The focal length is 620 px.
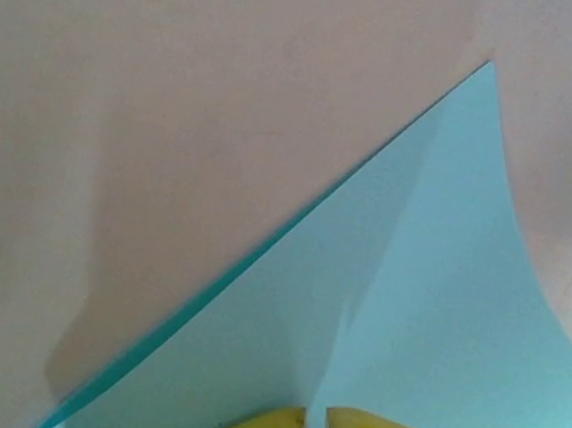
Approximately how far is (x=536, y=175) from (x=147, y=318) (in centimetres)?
10.1

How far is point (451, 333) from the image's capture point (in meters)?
0.123

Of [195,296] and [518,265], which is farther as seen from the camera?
[518,265]

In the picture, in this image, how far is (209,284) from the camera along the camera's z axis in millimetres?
78

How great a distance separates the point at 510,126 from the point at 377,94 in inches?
1.77

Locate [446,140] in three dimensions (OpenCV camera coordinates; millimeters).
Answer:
(29, -13, 108)

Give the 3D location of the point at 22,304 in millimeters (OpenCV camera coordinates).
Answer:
(-26, 9, 62)

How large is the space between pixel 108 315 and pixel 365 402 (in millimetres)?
57

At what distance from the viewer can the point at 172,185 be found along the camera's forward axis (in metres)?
0.071

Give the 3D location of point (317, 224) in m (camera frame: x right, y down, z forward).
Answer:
(0.005, 0.002, 0.089)

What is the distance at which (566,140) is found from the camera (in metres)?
0.145

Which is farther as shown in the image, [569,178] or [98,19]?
[569,178]

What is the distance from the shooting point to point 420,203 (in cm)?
10.7

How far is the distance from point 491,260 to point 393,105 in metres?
0.052

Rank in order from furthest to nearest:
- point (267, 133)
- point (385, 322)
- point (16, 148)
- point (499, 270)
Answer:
point (499, 270)
point (385, 322)
point (267, 133)
point (16, 148)

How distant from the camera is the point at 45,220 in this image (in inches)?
2.42

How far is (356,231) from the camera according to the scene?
0.096 meters

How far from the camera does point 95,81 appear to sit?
62 millimetres

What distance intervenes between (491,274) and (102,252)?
0.092 meters

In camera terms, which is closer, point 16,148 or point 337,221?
point 16,148

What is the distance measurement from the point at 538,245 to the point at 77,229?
117 millimetres

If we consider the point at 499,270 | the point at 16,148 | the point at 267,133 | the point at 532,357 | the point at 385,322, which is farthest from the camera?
the point at 532,357

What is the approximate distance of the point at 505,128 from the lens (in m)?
0.123
